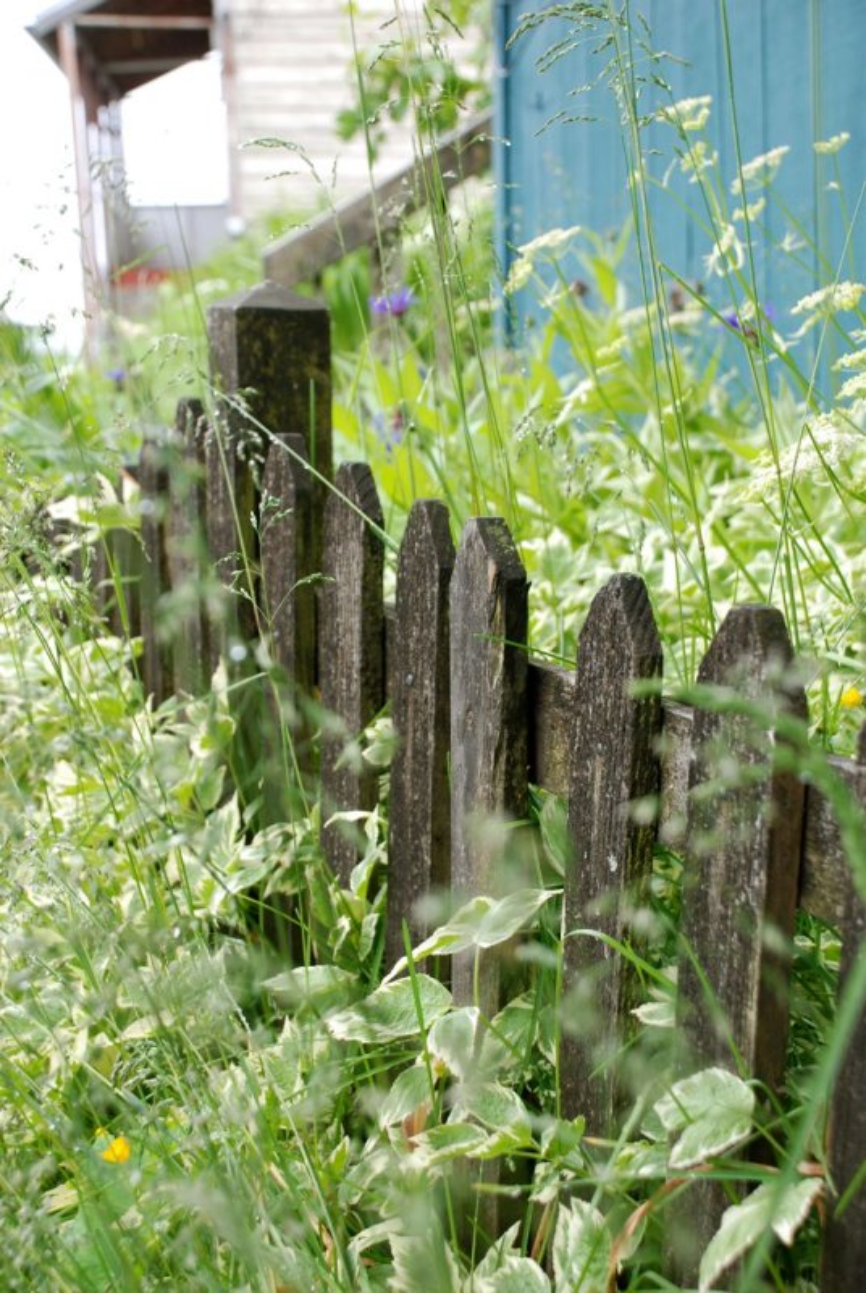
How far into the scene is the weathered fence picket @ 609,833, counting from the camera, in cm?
Roughly 191 centimeters.

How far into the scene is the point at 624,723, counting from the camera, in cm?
Roughly 188 centimeters.

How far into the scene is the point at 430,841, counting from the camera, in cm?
Roughly 227 centimeters.

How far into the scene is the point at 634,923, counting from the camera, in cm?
Roughly 189 centimeters.

